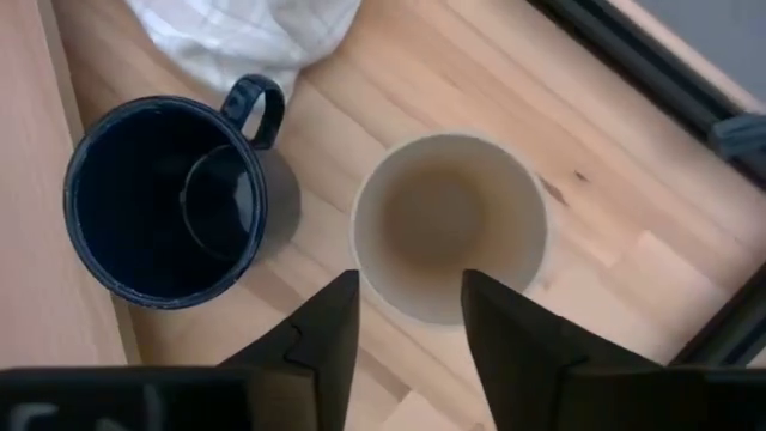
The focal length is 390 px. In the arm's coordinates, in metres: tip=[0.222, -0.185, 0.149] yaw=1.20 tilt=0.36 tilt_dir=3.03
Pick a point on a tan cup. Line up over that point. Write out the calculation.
Tan cup: pixel (449, 228)
Where the gripper would land: (418, 241)
Gap right in the picture ≈ 0.021 m
Gap up in the picture ≈ 0.010 m
Picture right, in the arm's axes = (cos(yaw), sin(yaw)) = (cos(1.20), sin(1.20)) = (0.362, 0.932)
Picture up, in the arm's axes = (-sin(yaw), cos(yaw)) = (-0.932, 0.362)
Move = gap right × picture right + gap up × picture up = 0.021 × (0.362, 0.932) + 0.010 × (-0.932, 0.362) = (-0.002, 0.023) m
New position = tip + move = (0.222, -0.185) + (-0.002, 0.023) = (0.220, -0.162) m
Distance to move = √((-0.002)² + 0.023²) = 0.023 m
Lined up before moving (within 0.02 m)? 0.023 ≥ 0.02, so no
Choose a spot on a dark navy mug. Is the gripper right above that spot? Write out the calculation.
Dark navy mug: pixel (168, 204)
Where the gripper would land: (418, 241)
Gap right in the picture ≈ -0.162 m
Gap up in the picture ≈ 0.026 m
Picture right, in the arm's axes = (cos(yaw), sin(yaw)) = (cos(1.20), sin(1.20)) = (0.362, 0.932)
Picture up, in the arm's axes = (-sin(yaw), cos(yaw)) = (-0.932, 0.362)
Move = gap right × picture right + gap up × picture up = -0.162 × (0.362, 0.932) + 0.026 × (-0.932, 0.362) = (-0.083, -0.142) m
New position = tip + move = (0.222, -0.185) + (-0.083, -0.142) = (0.139, -0.327) m
Distance to move = √((-0.083)² + (-0.142)²) = 0.164 m
Lined up (within 0.02 m)? 0.164 ≥ 0.02, so no
